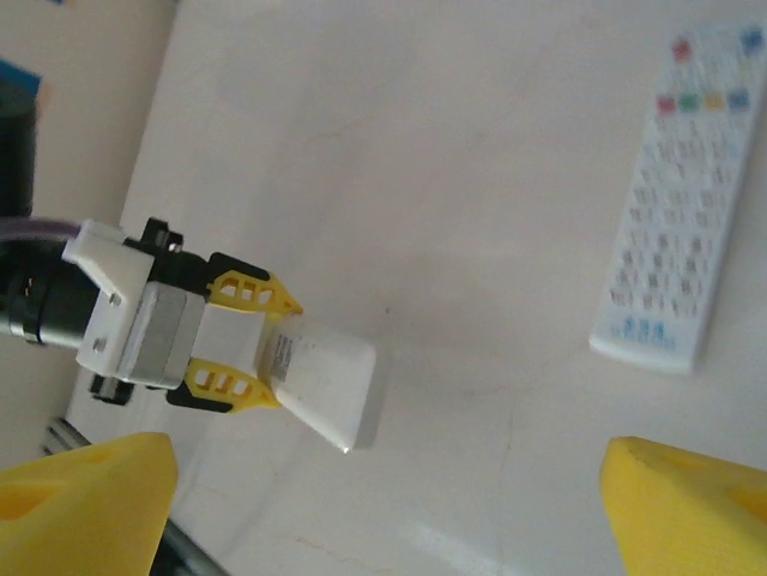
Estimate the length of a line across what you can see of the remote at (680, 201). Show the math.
True size ≈ 18.8 cm
Opposite edges: (640, 364), (726, 24)
Apparent size = sqrt((726 - 640)^2 + (364 - 24)^2) = 351 px
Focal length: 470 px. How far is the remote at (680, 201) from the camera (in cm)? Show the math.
Distance from the camera = focal length * true size / apparent size = 470 * 18.8 / 351 = 25.2 cm
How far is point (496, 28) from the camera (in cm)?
34.9
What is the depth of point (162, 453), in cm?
9.0
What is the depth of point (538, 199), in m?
0.302
